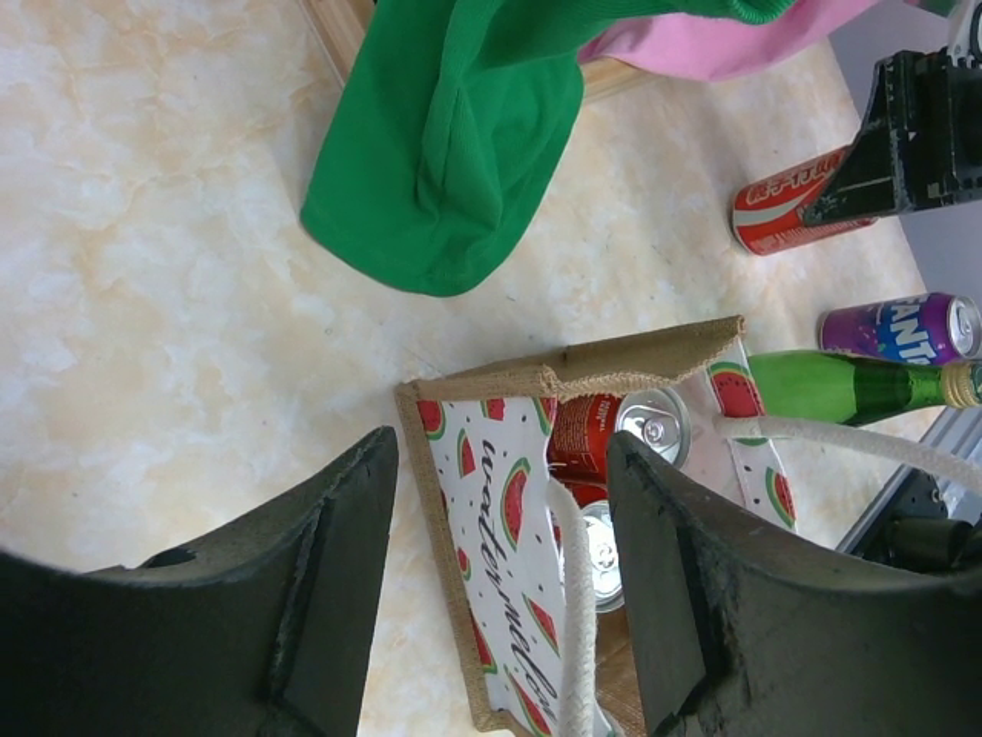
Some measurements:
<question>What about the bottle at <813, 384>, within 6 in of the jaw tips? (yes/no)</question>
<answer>No</answer>
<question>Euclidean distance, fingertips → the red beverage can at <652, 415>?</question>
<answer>18.5 cm, roughly.</answer>
